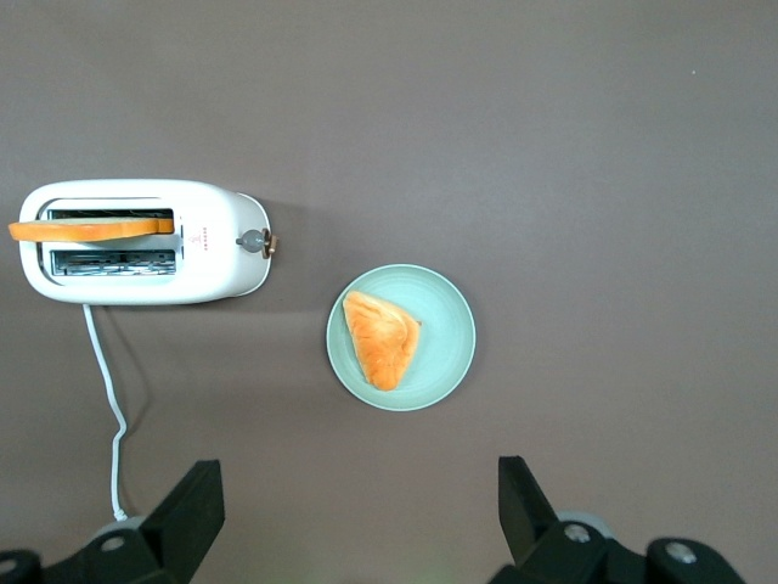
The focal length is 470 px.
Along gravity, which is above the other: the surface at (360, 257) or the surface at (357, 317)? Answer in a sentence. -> The surface at (357, 317) is higher.
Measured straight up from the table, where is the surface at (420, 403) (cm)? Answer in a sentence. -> Its height is 1.6 centimetres.
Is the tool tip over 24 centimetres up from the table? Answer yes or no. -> yes
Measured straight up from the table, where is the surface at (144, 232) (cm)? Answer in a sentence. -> It's 17.4 centimetres up.
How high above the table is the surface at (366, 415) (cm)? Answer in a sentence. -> Its height is 0.0 centimetres.
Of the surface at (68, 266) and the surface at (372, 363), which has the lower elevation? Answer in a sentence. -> The surface at (372, 363) is lower.
